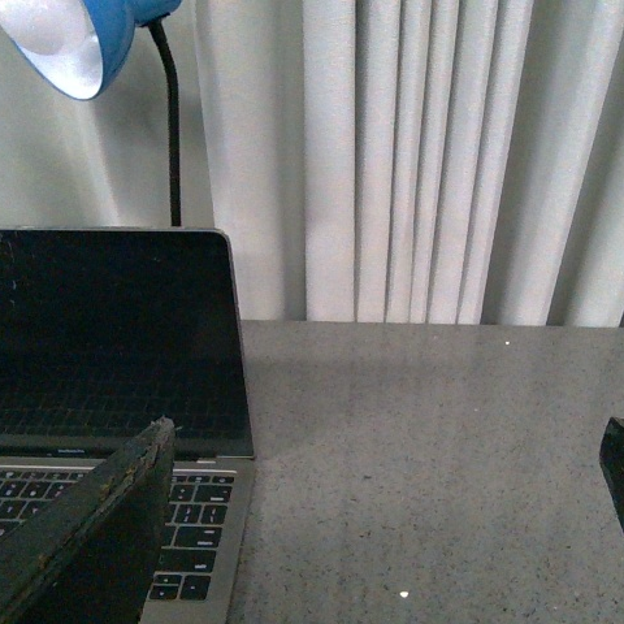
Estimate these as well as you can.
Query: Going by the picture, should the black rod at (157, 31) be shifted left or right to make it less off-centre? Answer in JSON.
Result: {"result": "right"}
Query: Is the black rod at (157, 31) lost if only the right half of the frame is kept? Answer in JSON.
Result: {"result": "yes"}
